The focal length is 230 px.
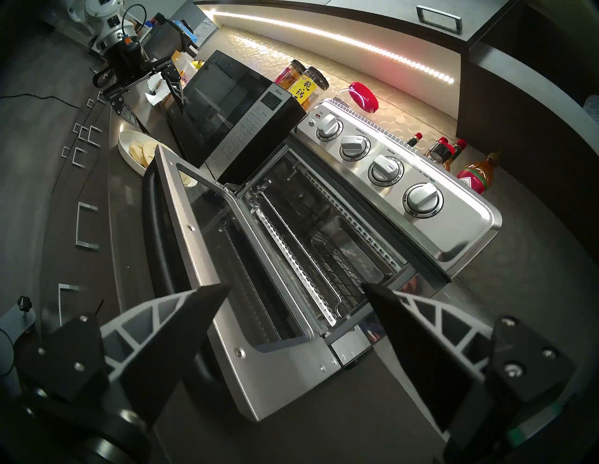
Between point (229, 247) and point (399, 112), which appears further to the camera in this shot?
point (399, 112)

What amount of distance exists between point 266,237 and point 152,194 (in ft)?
0.659

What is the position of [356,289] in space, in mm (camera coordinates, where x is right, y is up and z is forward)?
(88, -91, 328)

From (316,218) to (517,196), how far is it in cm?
56.1

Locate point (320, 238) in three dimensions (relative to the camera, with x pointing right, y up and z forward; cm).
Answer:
(4.0, -1.9, 38.0)

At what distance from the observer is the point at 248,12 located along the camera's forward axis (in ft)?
3.506

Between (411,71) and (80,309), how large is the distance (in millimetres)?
921

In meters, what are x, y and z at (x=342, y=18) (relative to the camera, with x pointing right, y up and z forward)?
(0.141, 0.635, 0.593)

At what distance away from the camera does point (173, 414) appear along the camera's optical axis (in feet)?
0.523

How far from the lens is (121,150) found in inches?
14.51

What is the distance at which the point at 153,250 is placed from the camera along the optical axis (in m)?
0.267

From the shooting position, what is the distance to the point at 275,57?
3.884 feet

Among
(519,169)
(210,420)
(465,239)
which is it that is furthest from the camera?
(519,169)

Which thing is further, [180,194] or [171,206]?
[180,194]

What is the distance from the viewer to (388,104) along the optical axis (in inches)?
30.14

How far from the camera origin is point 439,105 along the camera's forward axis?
64.1 cm

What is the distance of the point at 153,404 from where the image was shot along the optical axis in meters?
0.062

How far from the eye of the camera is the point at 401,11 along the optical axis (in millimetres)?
427

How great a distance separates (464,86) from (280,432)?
70.9 centimetres

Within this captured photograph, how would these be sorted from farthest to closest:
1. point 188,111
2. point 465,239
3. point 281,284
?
point 188,111, point 281,284, point 465,239

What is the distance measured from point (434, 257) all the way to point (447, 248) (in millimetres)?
19

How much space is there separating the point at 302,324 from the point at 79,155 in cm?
67.1

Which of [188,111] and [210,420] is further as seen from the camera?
[188,111]
